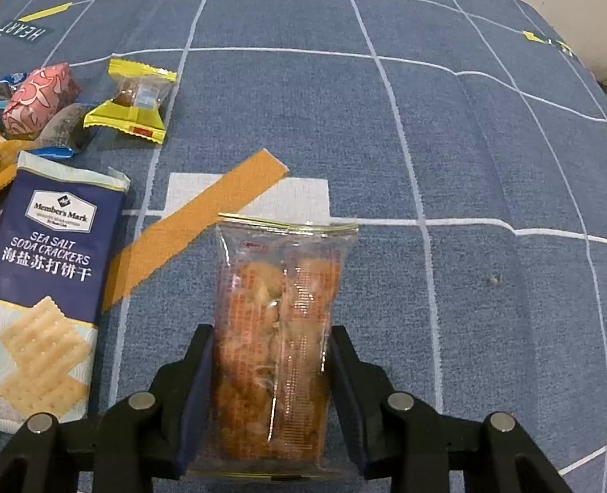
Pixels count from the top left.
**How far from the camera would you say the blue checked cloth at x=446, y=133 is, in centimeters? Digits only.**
18.0

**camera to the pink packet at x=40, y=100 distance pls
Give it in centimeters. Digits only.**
14.1

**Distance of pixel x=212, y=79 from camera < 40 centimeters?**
yep

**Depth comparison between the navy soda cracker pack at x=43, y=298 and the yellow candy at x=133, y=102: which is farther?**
yellow candy

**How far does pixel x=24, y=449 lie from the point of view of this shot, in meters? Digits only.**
0.047

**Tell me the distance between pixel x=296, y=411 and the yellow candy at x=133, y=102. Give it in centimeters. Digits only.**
15.1

